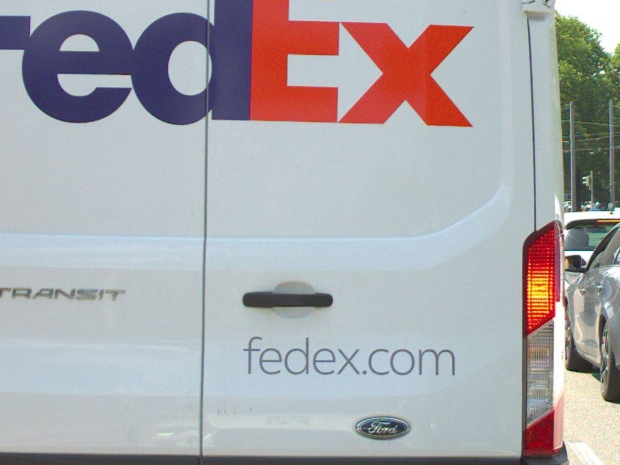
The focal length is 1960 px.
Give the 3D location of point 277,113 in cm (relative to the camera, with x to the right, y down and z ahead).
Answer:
(-9, -31, 522)

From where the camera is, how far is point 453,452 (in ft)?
16.9

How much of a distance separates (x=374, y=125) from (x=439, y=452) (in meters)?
0.87

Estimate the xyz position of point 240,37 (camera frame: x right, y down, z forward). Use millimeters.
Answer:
(-182, -508, 5145)

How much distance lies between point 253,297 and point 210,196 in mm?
293

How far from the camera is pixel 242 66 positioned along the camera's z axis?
519 cm

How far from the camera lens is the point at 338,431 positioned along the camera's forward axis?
16.8 ft

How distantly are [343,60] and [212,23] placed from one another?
1.19 ft

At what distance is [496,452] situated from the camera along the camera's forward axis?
517cm

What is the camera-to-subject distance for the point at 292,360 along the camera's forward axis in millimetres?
5171

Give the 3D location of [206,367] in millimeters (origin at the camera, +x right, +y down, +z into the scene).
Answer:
(-274, 353, 5172)

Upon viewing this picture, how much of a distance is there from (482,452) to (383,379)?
33 centimetres

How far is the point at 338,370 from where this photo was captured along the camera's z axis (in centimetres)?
513

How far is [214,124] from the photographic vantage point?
520cm

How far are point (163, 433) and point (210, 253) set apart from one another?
487 millimetres

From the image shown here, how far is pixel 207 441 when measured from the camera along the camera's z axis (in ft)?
16.7

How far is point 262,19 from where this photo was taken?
17.1 ft

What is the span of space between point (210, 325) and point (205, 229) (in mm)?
261
